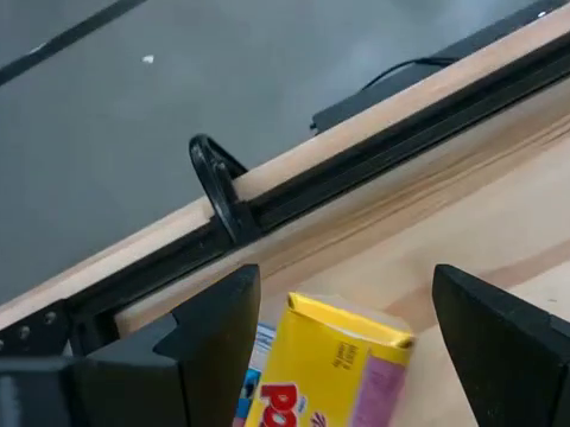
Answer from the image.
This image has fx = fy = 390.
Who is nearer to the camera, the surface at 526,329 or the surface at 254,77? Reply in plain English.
Between the surface at 526,329 and the surface at 254,77, the one that comes first in depth is the surface at 526,329.
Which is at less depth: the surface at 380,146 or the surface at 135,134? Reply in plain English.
In the comparison between the surface at 380,146 and the surface at 135,134, the closer to the camera is the surface at 380,146.
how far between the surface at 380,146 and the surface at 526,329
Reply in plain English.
A string stretched from the surface at 380,146 to the surface at 526,329 would measure 0.175 metres.
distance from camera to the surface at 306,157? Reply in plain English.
The surface at 306,157 has a depth from the camera of 0.247 metres.
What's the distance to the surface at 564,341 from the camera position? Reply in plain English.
From where the picture was taken, the surface at 564,341 is about 0.060 metres away.
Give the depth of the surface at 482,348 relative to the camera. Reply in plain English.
The camera sees the surface at 482,348 at a depth of 0.078 metres.
